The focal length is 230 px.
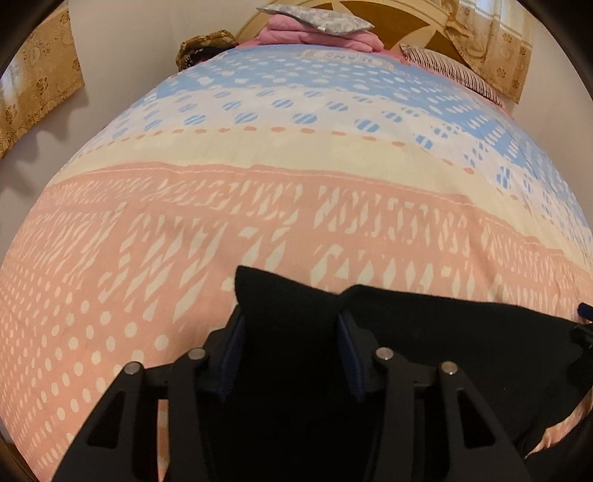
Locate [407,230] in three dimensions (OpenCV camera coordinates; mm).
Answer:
(82, -16, 141)

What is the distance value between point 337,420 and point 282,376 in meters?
0.034

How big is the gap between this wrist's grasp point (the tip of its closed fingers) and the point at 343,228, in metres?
0.062

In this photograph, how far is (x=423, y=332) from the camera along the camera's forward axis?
3.97 inches

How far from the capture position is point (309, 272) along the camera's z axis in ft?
0.411

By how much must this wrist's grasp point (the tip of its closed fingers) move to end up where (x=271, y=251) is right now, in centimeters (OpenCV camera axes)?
(-1.0, -3.6, 0.2)

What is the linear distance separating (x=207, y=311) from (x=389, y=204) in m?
0.141

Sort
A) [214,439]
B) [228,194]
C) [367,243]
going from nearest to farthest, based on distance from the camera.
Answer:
[214,439] → [367,243] → [228,194]

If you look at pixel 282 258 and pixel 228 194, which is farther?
pixel 228 194

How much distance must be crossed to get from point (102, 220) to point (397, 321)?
0.232 meters

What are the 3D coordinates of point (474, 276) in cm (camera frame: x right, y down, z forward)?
(13.3, 1.6, 12.2)

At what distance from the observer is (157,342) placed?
10.1 cm

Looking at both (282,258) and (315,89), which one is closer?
(282,258)

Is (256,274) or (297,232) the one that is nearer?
(256,274)

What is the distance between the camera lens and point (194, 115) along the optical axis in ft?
0.793

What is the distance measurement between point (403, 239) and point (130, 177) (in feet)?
0.804

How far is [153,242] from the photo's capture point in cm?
13.5

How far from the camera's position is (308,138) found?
199 mm

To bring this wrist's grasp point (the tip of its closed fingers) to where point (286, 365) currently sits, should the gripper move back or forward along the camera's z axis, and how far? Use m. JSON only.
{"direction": "back", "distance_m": 0.034}

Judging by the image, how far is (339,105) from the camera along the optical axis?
246mm

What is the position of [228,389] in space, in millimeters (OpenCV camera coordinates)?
(-22, 49, 69)

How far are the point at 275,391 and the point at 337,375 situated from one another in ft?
0.097

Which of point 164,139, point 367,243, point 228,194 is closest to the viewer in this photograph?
point 367,243

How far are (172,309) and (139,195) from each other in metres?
0.115

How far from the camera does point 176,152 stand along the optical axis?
194mm

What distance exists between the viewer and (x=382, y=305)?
11.1cm

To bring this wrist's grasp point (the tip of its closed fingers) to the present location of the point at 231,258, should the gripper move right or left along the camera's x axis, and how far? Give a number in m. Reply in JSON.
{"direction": "left", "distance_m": 0.033}
